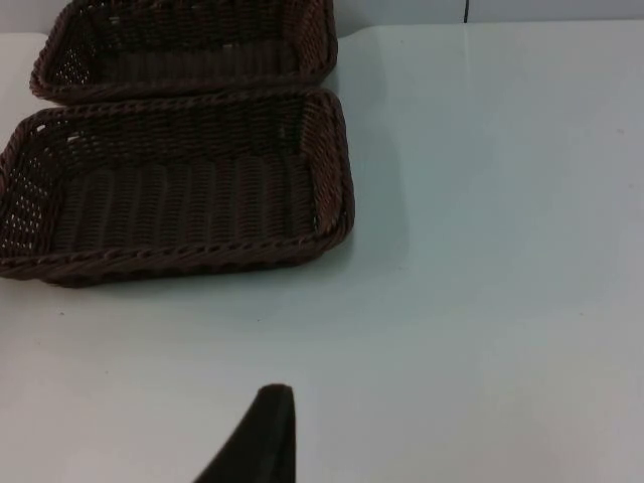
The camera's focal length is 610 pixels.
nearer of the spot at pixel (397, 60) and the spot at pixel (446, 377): spot at pixel (446, 377)
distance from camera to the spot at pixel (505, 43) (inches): 27.4
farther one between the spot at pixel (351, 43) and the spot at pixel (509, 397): spot at pixel (351, 43)
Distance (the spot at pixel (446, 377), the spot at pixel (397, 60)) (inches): 15.8
